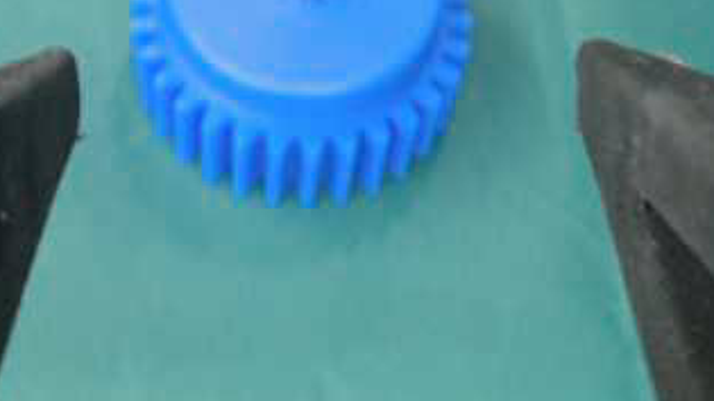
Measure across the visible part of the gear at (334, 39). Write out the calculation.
Real size ≈ 8.7 cm
Edge pixels: (132, 39), (470, 39)
Apparent size = 470 - 132 = 338 px
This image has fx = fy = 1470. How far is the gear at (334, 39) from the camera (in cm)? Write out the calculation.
Distance = focal length × real size / apparent size = 1470 × 8.7 / 338 = 37.8 cm
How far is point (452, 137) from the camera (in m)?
0.397
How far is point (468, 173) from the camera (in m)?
0.390
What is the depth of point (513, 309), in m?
0.369
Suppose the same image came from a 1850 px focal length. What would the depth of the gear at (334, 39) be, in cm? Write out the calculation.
Distance = focal length × real size / apparent size = 1850 × 8.7 / 338 = 47.6 cm
